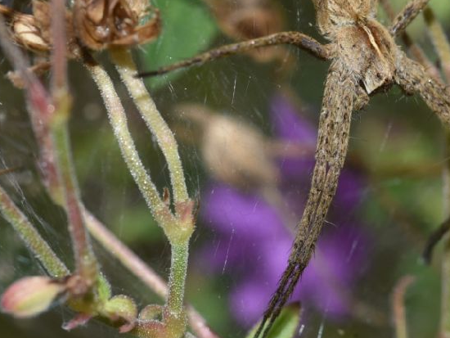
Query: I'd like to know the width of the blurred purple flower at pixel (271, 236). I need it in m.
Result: 0.013 m
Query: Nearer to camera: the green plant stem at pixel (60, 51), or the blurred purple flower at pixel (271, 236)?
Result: the green plant stem
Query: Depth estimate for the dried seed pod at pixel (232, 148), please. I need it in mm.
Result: 101 mm
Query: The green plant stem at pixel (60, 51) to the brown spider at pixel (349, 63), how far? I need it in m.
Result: 0.032 m
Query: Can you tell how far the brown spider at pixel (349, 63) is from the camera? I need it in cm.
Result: 10.4 cm
